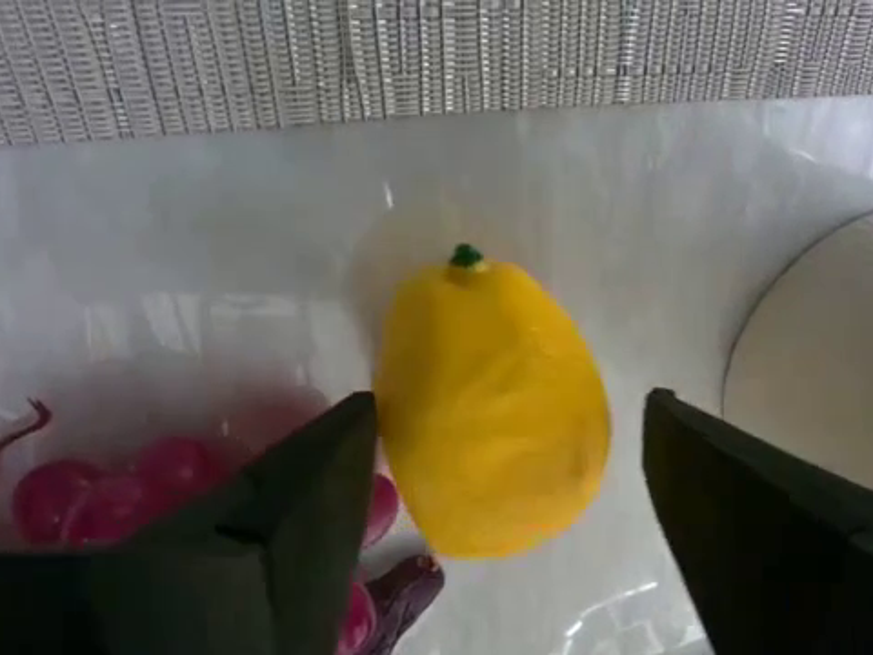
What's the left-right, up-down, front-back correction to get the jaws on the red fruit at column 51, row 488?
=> Left 9.6 centimetres, down 1.9 centimetres, forward 0.5 centimetres
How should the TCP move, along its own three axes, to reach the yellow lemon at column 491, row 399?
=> Left 0.6 centimetres, up 0.8 centimetres, back 0.6 centimetres
